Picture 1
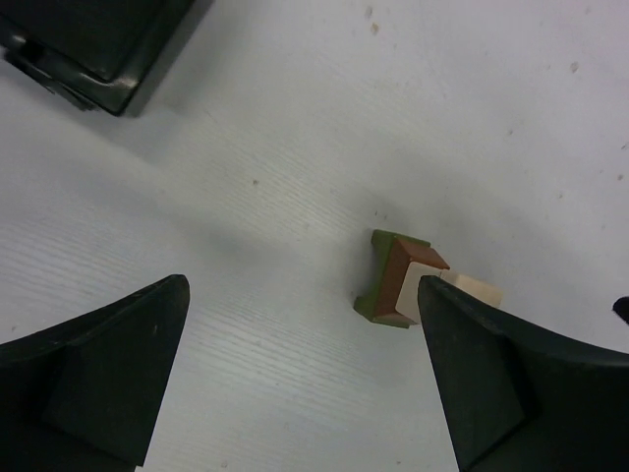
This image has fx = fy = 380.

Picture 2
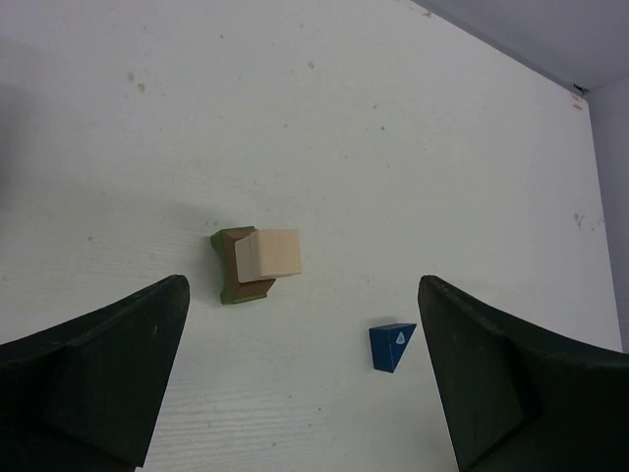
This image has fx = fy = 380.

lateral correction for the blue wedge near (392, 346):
right
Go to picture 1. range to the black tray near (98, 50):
5.6 in
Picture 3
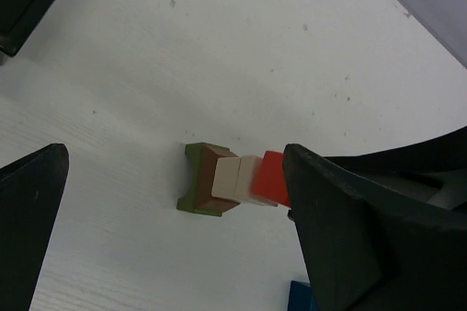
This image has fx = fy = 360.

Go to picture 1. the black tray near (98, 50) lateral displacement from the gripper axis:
3.0 in left
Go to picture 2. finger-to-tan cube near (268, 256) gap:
4.0 in
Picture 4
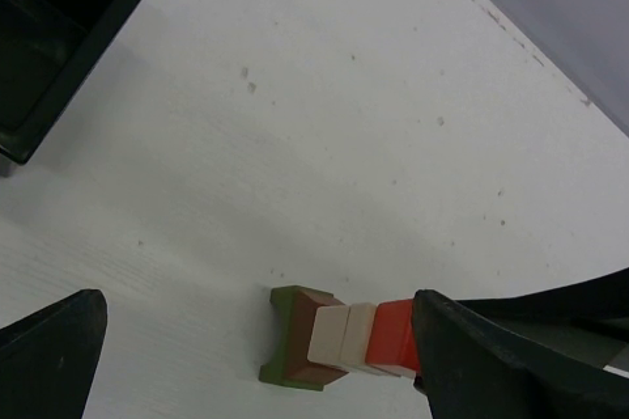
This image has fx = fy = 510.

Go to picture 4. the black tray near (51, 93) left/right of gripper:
left
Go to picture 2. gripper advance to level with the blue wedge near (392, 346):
3.5 in
